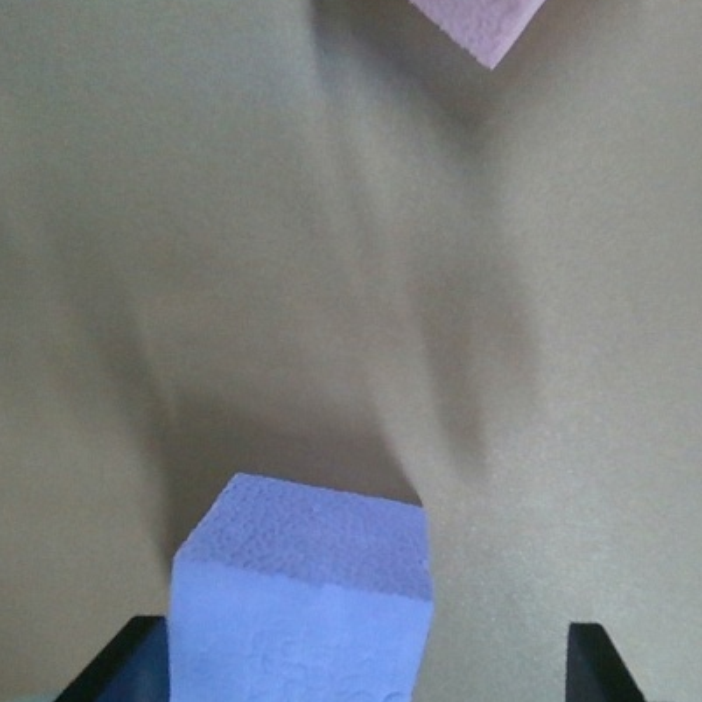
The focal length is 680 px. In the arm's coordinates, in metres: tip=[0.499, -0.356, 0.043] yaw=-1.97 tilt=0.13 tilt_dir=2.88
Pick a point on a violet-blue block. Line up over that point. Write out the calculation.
Violet-blue block: at (303, 587)
Going straight down, the gripper lands at: (369, 657)
Error right in the image ≈ -0.014 m
Error up in the image ≈ 0.023 m
Image right, in the arm's axes = (cos(yaw), sin(yaw)) = (cos(-1.97), sin(-1.97)) = (-0.389, -0.921)
Image up, in the arm's axes = (-sin(yaw), cos(yaw)) = (0.921, -0.389)
Move = error right · image right + error up · image up = -0.014 · (-0.389, -0.921) + 0.023 · (0.921, -0.389) = (0.027, 0.004) m
New position = tip + move = (0.499, -0.356) + (0.027, 0.004) = (0.526, -0.352) m
Distance to move = √(0.027² + 0.004²) = 0.027 m
Lined up before the move (within 0.02 m)? 0.027 ≥ 0.02, so no
